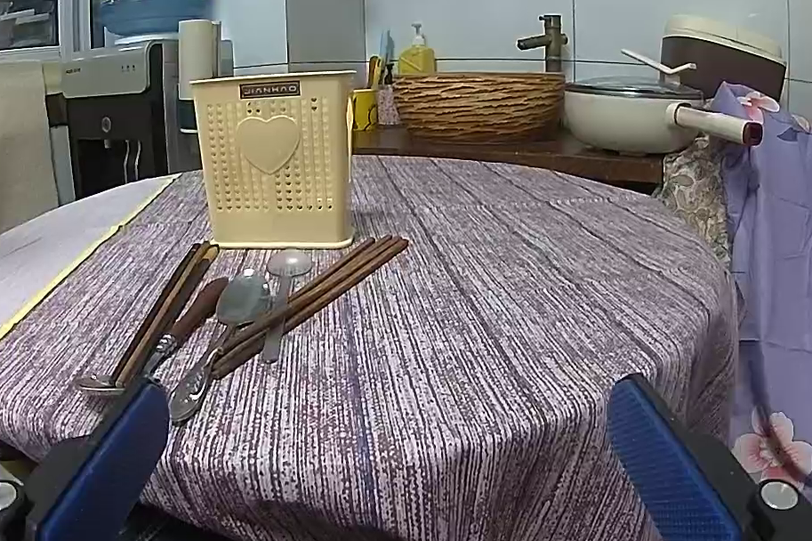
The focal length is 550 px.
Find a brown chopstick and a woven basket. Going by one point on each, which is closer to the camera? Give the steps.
Brown chopstick: pixel (373, 254), depth ≈ 45.4 cm
Woven basket: pixel (456, 105), depth ≈ 103.4 cm
Compare the depths: 45.4 < 103.4
Answer: brown chopstick
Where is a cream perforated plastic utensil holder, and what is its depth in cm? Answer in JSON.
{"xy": [274, 137], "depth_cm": 45.6}
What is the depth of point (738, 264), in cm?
74.9
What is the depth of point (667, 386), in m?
0.272
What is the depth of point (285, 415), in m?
0.247
